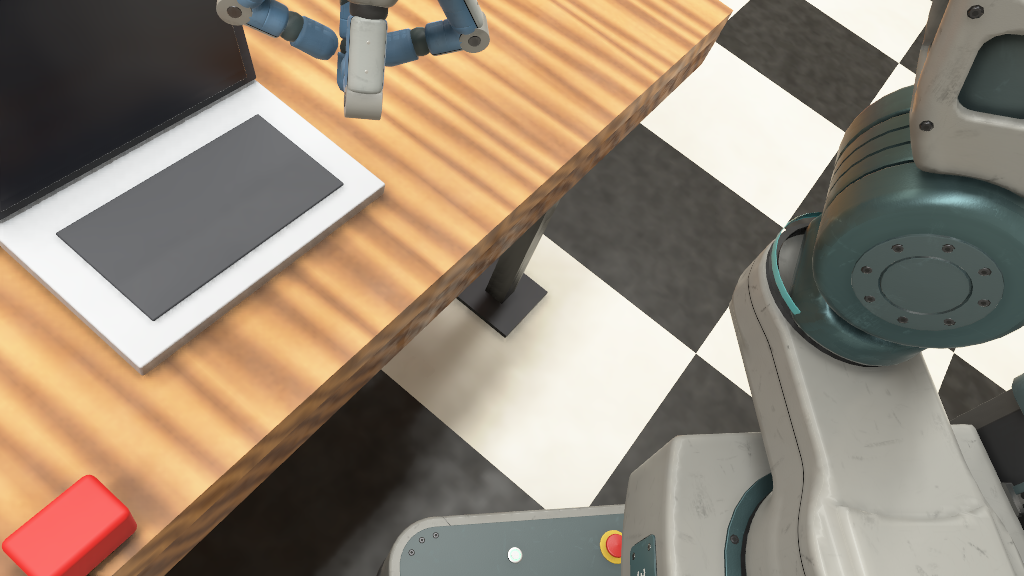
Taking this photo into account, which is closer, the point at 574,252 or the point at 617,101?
the point at 617,101

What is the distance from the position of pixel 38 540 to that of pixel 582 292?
127.3cm

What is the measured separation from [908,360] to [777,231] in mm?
1492

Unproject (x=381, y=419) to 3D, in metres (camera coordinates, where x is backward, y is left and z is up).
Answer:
(-1.362, 0.236, -0.238)

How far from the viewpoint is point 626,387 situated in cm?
153.4

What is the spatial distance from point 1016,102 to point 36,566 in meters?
0.563

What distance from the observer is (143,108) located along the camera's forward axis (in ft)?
2.035

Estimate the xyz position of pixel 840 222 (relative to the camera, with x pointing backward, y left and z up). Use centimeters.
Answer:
(-38.7, -16.9, 3.4)

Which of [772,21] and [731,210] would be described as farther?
[772,21]

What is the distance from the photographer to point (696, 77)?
7.039ft

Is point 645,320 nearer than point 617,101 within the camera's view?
No

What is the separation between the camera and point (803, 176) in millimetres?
2036

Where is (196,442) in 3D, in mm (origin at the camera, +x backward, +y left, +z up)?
(-535, 224, -110)

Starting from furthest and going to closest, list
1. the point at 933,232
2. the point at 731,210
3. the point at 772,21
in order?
the point at 772,21
the point at 731,210
the point at 933,232

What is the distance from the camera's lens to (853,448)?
0.427 meters

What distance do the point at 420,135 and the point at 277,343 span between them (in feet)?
0.873

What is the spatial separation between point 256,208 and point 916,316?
0.494 meters

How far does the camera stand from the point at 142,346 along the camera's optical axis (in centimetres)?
54.7

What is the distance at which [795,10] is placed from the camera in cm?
247.8

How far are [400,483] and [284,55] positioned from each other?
2.614 feet

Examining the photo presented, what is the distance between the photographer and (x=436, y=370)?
144.2cm

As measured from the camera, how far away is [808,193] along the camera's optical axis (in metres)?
2.004

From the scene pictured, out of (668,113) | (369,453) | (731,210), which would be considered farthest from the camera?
(668,113)
